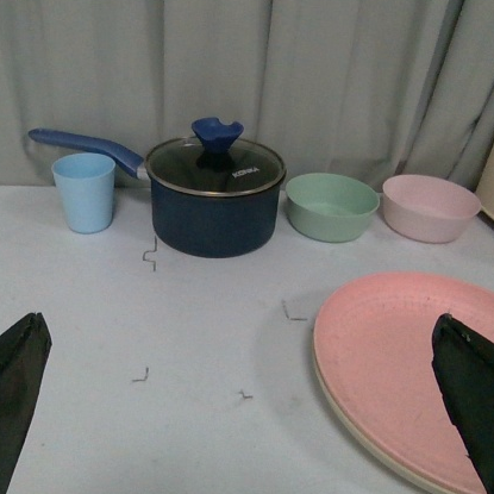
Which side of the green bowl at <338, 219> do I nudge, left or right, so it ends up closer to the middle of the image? right
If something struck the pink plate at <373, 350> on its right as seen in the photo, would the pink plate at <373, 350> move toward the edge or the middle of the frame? the middle
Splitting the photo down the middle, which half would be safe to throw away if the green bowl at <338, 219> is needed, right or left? left
